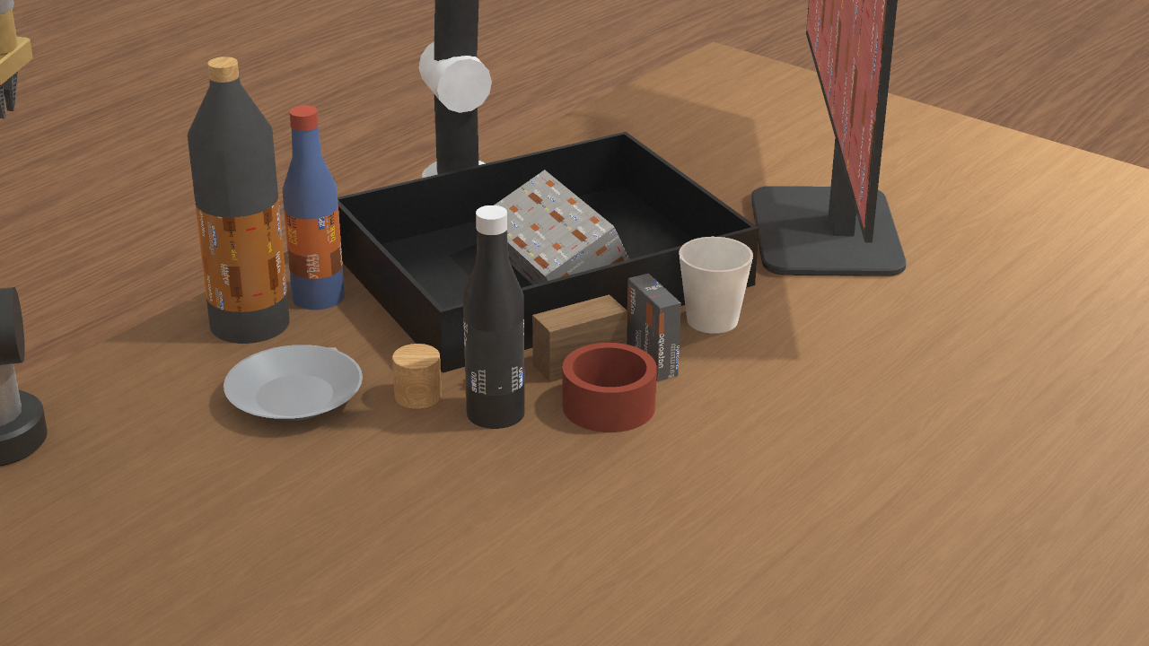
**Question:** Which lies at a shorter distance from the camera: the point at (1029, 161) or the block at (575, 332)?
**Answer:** the block at (575, 332)

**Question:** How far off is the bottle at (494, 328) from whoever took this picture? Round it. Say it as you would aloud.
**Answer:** one hundred seventy-two centimetres

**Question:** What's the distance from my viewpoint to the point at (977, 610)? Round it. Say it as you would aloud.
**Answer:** one hundred fifty-four centimetres

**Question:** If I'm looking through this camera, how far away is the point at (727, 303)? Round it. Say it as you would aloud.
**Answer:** one hundred ninety-two centimetres

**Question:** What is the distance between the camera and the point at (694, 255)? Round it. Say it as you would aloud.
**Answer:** one hundred ninety-five centimetres

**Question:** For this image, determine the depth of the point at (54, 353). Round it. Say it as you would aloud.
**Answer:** three hundred twenty-four centimetres

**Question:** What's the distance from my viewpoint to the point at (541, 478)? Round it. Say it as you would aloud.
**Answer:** one hundred seventy centimetres

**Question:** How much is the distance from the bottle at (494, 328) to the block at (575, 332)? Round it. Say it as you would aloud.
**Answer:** fifteen centimetres

